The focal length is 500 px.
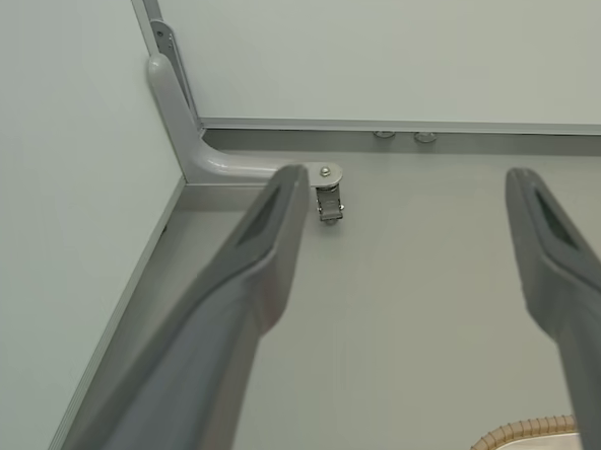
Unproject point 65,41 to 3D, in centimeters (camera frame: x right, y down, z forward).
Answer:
(-20.7, -16.6, 46.8)

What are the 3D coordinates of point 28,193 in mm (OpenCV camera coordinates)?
(-215, -27, 434)

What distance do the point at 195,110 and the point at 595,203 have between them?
2.151 ft

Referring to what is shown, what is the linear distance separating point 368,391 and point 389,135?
0.480m

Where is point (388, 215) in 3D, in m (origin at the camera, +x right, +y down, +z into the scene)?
(0.135, -0.016, 0.750)

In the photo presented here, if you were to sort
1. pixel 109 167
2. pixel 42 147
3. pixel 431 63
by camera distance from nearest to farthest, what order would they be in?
pixel 42 147
pixel 109 167
pixel 431 63

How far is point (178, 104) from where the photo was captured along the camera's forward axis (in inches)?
25.79

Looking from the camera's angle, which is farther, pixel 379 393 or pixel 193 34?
pixel 193 34

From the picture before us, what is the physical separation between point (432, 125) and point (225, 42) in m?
0.337

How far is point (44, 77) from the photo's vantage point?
1.452ft

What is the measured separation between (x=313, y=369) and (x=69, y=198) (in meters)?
0.314

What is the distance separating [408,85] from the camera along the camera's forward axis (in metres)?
0.722

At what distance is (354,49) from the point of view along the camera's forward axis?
2.285ft

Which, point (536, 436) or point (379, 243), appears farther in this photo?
point (379, 243)

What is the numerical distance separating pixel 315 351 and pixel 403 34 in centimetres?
44.2

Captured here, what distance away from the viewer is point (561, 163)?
778 millimetres

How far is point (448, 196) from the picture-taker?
2.493ft

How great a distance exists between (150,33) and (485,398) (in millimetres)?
581

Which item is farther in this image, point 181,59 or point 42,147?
point 181,59

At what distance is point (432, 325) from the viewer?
0.608 metres

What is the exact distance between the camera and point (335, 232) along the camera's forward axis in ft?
2.432

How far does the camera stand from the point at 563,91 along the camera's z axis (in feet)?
2.233

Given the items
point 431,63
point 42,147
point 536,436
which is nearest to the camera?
point 536,436
